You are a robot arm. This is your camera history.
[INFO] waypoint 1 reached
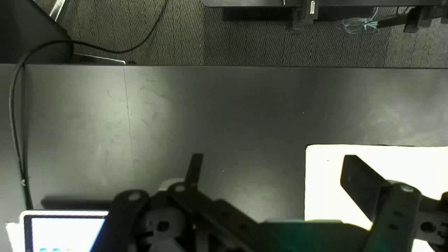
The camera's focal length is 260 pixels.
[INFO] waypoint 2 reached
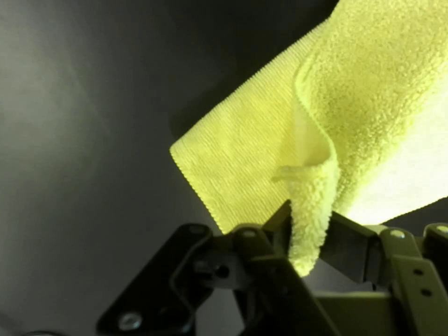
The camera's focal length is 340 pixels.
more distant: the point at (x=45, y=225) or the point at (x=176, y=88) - the point at (x=45, y=225)
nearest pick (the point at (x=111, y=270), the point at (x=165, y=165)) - the point at (x=165, y=165)
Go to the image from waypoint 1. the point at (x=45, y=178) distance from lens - 62.6 cm
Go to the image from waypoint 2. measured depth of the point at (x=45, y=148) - 24.7 cm
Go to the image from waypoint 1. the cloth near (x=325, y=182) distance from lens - 55.5 cm
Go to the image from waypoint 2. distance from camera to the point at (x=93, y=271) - 31.1 cm
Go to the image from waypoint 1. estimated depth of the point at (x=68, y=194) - 63.4 cm
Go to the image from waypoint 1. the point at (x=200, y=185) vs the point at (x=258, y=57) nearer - the point at (x=200, y=185)
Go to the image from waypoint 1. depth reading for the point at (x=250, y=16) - 121.9 cm
